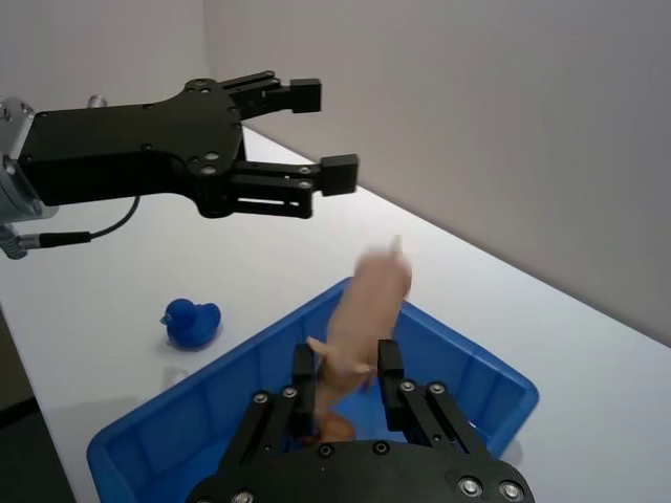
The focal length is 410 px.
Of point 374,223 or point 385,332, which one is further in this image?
point 374,223

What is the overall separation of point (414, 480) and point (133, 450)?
221 mm

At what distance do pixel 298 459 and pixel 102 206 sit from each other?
59.1 centimetres

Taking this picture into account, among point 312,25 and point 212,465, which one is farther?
point 312,25

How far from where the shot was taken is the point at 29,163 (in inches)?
6.78

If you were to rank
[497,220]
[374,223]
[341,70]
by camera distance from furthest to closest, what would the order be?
[341,70], [374,223], [497,220]

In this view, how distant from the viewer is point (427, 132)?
0.564 m

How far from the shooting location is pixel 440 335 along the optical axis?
0.324 m

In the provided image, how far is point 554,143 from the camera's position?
1.472 feet

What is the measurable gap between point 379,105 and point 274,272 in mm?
302

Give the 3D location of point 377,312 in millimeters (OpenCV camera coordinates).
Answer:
(19, 26, 177)

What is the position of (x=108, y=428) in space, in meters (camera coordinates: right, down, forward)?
(-0.133, 0.104, 0.242)

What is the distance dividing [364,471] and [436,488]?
0.018 metres

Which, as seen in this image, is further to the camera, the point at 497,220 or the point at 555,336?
the point at 497,220

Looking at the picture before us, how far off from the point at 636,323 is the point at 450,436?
431 millimetres

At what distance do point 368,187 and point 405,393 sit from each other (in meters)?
0.558

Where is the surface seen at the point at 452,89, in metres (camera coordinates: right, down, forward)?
(0.149, -0.204, 0.515)

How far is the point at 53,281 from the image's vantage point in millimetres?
459

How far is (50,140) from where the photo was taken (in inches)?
7.11

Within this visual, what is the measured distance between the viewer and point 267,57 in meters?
0.763

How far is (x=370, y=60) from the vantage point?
59.1 centimetres

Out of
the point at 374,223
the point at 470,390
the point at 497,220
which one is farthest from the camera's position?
the point at 374,223

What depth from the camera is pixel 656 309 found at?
428 millimetres
